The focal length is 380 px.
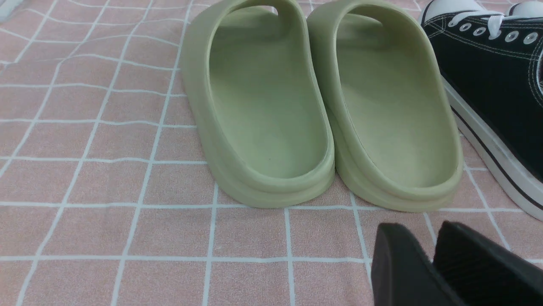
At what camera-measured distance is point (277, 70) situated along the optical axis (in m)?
0.339

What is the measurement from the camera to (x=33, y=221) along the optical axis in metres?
0.236

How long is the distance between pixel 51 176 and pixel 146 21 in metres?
0.221

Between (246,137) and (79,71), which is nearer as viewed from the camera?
(246,137)

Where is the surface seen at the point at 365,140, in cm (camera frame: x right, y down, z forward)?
(6.8, -1.3, 28.2)

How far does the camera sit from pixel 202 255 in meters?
0.228

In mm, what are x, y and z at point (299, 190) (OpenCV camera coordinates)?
(16, 21, 244)

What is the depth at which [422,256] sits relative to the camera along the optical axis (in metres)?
0.096

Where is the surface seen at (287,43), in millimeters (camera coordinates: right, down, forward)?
(13, -104, 348)

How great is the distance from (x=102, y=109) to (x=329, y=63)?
0.186 m

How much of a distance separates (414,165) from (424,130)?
0.129 ft

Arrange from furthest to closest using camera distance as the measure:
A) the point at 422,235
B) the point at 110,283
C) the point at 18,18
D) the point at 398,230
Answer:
the point at 18,18 → the point at 422,235 → the point at 110,283 → the point at 398,230

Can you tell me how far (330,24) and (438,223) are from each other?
17.0 centimetres

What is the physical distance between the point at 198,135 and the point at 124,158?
0.056 metres

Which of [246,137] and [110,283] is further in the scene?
[246,137]

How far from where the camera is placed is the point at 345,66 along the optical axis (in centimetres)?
36.0

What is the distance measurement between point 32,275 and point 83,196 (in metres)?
0.056

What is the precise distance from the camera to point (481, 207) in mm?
271

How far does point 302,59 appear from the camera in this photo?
0.315m

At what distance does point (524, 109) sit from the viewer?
10.41 inches

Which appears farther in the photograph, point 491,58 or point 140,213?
point 491,58

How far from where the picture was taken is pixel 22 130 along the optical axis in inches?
11.39

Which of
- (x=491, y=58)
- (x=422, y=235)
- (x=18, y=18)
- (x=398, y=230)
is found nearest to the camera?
(x=398, y=230)
